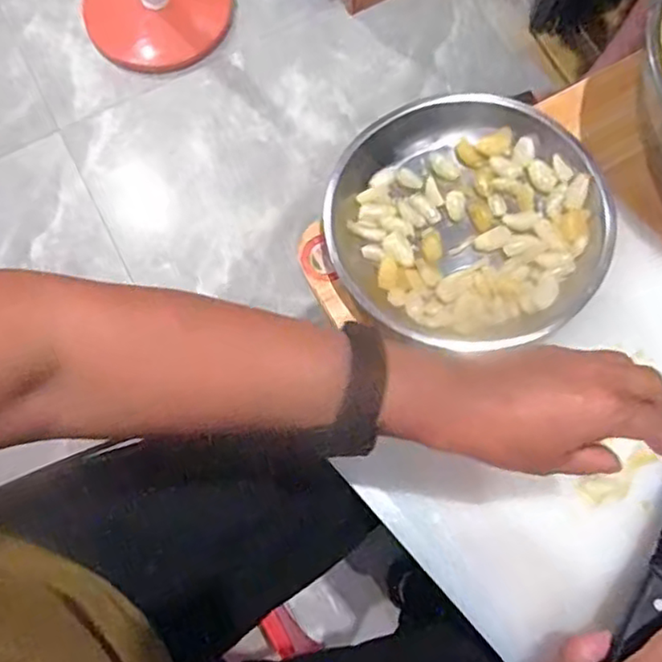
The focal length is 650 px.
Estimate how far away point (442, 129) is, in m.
0.512
